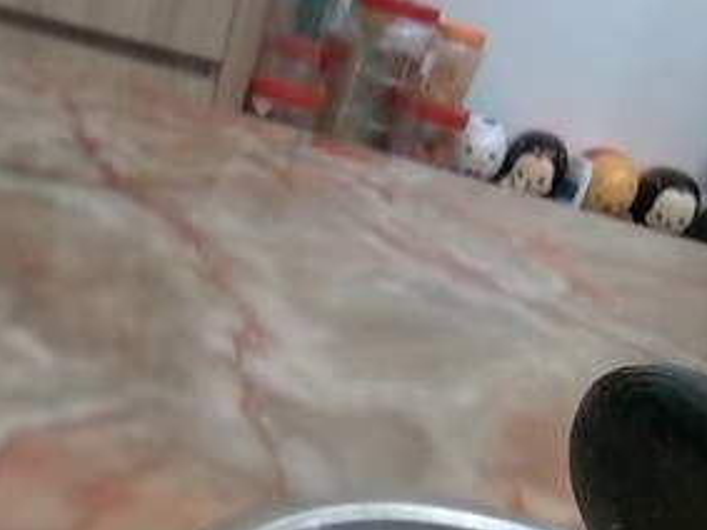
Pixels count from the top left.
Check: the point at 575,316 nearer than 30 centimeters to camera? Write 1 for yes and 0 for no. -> 0
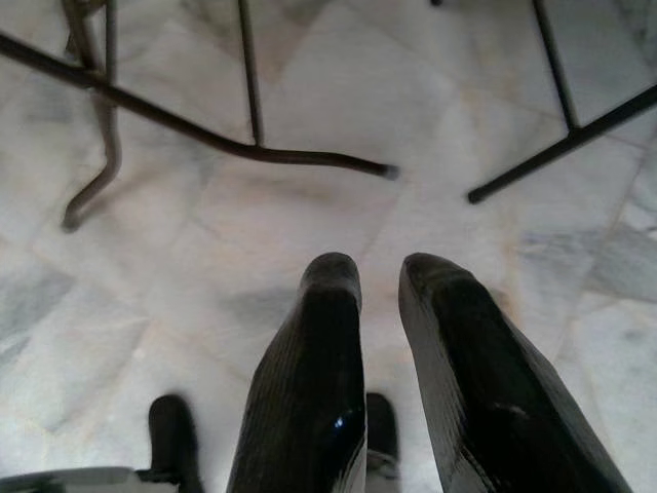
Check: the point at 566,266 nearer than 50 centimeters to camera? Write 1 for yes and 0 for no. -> 0
